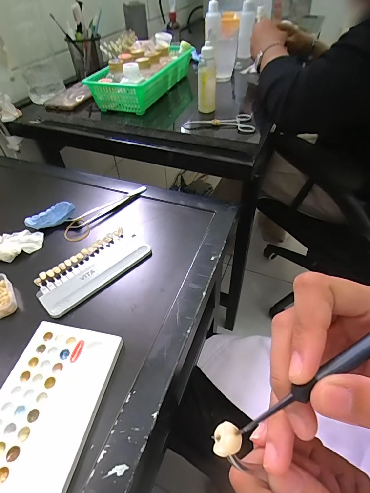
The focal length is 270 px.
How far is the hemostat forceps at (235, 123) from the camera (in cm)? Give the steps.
Opposite edges: (180, 127), (255, 127)
True size: about 13.3 cm
Size in the image = 255 - 180 = 75 px
Depth = focal length * true size / size in the image = 270 * 13.3 / 75 = 47.9 cm
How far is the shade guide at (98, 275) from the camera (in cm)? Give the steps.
Opposite edges: (40, 303), (138, 237)
True size: about 15.6 cm
Size in the image = sqrt((138 - 40)^2 + (303 - 237)^2) = 118 px
Depth = focal length * true size / size in the image = 270 * 15.6 / 118 = 35.7 cm
